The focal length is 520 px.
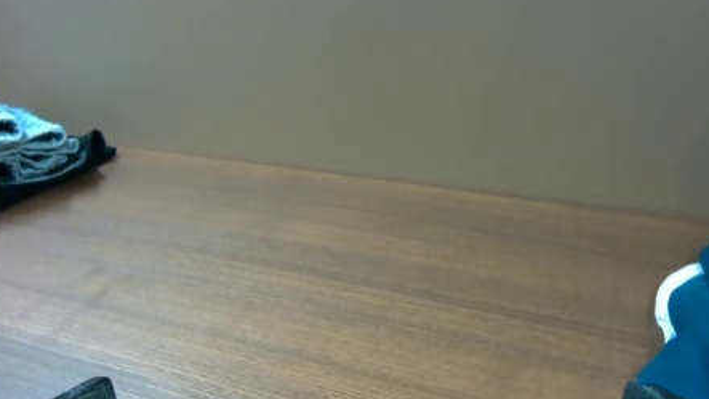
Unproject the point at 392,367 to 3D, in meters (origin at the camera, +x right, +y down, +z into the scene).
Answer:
(0.027, 0.117, 0.356)

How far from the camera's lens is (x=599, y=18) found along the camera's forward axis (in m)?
0.498

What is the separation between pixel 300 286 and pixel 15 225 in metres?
0.342

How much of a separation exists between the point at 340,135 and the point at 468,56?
18.8 centimetres

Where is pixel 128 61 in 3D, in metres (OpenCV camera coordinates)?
(-0.310, -0.190, 0.736)

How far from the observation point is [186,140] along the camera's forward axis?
2.492 feet

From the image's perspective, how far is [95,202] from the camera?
619mm

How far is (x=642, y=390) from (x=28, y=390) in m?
0.385

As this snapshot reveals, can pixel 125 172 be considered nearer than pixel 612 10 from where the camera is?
No

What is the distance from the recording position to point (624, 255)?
481 mm

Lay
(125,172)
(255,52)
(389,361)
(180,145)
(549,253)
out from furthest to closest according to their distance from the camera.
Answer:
(180,145) → (125,172) → (255,52) → (549,253) → (389,361)

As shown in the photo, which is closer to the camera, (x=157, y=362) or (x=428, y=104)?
(x=157, y=362)

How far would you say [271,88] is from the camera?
2.198 ft

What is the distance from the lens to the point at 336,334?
39.1cm

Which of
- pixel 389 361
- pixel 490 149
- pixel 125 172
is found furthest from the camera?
pixel 125 172

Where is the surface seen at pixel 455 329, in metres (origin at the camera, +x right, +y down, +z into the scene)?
(0.078, 0.100, 0.392)

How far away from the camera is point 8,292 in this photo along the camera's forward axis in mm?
453

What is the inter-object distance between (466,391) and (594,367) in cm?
9.6

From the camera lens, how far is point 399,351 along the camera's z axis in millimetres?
372

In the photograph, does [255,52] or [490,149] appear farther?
[255,52]

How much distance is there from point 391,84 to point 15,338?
0.436 m

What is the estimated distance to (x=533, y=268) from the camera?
1.524 ft

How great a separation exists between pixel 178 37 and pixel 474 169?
0.415 m
